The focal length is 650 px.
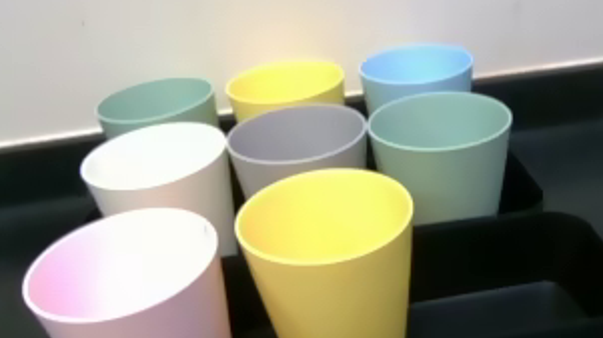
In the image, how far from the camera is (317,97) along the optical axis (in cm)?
43.9

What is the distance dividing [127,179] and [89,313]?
0.377 ft

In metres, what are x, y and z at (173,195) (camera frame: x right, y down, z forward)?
(-0.065, 0.014, 0.345)

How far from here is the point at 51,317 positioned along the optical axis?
0.797ft

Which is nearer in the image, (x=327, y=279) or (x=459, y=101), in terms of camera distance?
(x=327, y=279)

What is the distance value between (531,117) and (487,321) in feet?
0.847

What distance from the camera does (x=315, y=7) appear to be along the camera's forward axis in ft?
1.671

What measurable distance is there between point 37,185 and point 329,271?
36.2 centimetres

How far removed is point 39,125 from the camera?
0.542 meters

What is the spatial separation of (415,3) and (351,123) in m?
0.177

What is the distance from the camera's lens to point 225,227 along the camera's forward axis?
377mm

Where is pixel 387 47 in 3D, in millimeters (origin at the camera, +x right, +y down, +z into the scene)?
(70, -97, 525)

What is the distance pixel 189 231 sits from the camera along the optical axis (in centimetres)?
29.2

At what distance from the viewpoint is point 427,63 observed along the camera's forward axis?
47.1cm

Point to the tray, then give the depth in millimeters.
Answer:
(599, 279), 306 millimeters

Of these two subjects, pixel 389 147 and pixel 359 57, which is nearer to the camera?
pixel 389 147

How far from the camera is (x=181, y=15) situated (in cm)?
51.0

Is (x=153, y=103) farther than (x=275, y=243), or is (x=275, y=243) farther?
(x=153, y=103)
